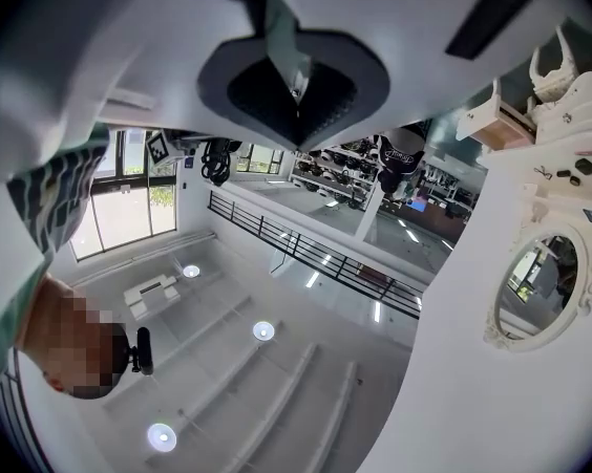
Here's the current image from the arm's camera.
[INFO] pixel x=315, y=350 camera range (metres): 4.49
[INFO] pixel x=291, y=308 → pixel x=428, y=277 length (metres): 4.12
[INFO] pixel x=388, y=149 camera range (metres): 1.32
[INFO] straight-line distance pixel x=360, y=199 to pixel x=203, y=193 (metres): 5.26
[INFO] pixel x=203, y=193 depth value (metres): 5.23
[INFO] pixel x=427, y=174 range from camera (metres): 4.16
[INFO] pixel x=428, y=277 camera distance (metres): 2.87
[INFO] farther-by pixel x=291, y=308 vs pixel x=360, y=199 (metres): 1.92
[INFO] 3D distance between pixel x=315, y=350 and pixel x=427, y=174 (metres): 6.95
